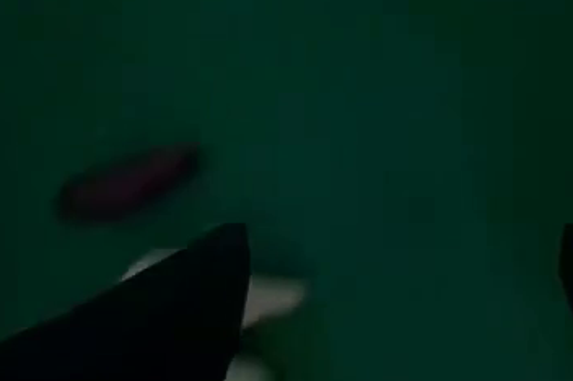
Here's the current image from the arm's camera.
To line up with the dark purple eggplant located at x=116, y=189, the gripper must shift left.
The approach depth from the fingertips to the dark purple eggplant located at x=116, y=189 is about 4.0 in.
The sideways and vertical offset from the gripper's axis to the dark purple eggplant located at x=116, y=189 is 4.4 in to the left and 1.3 in down.
